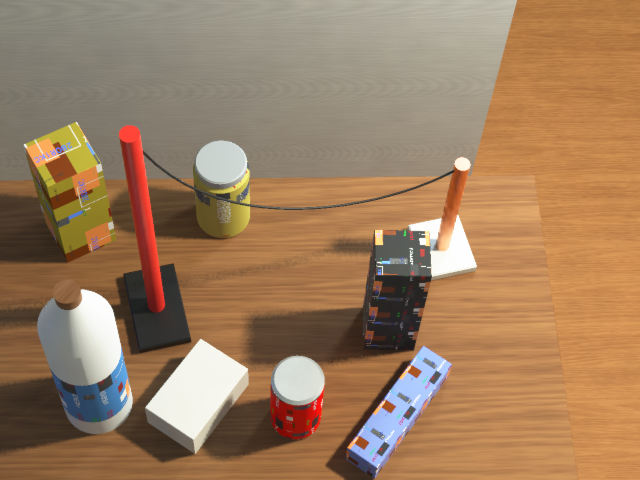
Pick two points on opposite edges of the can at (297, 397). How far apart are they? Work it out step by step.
Physical span ≈ 6.2 cm
Edges: (271, 396), (322, 398)
Apparent span = √((322 - 271)² + (398 - 396)²) = 51 px
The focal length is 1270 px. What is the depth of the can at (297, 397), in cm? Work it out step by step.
Distance = focal length × physical span / apparent span = 1270 × 6.2 / 51 = 154.4 cm
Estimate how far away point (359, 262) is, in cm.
177.5
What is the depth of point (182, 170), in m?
2.408
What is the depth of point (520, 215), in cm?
182.4
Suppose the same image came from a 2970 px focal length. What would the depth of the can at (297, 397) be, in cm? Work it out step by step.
Distance = focal length × physical span / apparent span = 2970 × 6.2 / 51 = 361.1 cm
